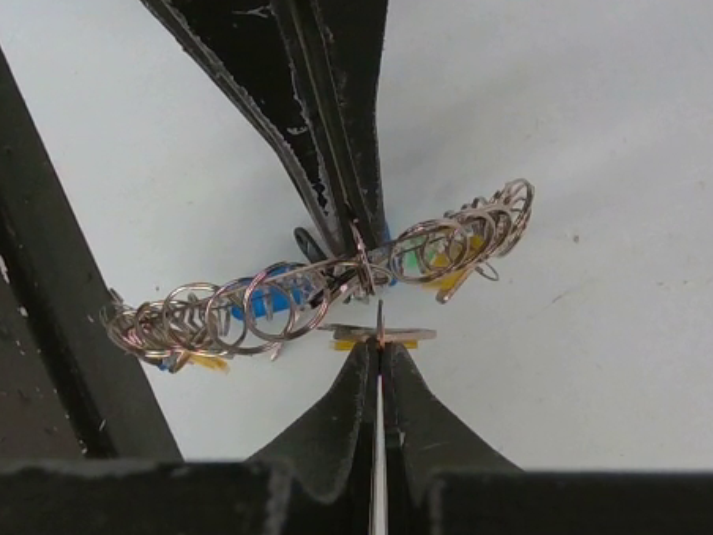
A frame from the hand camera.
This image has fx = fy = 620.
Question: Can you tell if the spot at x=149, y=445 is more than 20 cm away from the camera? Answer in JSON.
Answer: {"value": true}

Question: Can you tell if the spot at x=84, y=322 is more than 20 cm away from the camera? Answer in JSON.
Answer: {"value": true}

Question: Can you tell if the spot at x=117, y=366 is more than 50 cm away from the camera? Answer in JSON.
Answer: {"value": false}

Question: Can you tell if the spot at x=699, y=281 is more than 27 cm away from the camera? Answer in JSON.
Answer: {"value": true}

